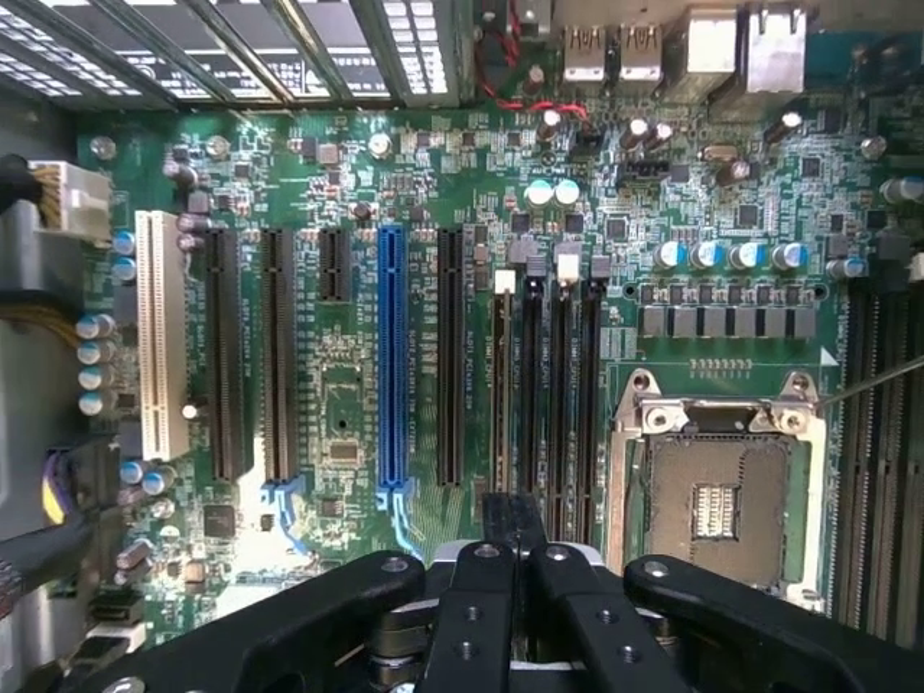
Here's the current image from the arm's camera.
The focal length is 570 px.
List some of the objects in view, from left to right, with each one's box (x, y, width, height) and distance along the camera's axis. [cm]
- green motherboard: [79, 95, 803, 547], 19.8 cm
- silver capacitor: [113, 559, 40, 27], 20.7 cm
- silver capacitor: [116, 539, 37, 31], 20.7 cm
- white PCI slot: [136, 211, 55, 250], 18.9 cm
- black PCIe slot: [205, 230, 40, 251], 19.8 cm
- black PCIe slot: [260, 230, 39, 252], 19.4 cm
- black RAM slot: [318, 228, 34, 74], 19.5 cm
- blue PCIe slot: [378, 225, 31, 266], 19.7 cm
- black PCIe slot: [437, 230, 29, 255], 19.2 cm
- black PCIe slot: [491, 293, 22, 199], 20.1 cm
- black PCIe slot: [518, 277, 26, 215], 19.9 cm
- black PCIe slot: [546, 284, 27, 257], 19.6 cm
- black PCIe slot: [575, 280, 30, 264], 19.9 cm
- silver capacitor: [619, 118, 31, 32], 18.5 cm
- silver capacitor: [771, 243, 36, 28], 19.0 cm
- black PCIe slot: [834, 282, 45, 346], 19.6 cm
- black PCIe slot: [865, 293, 43, 345], 19.8 cm

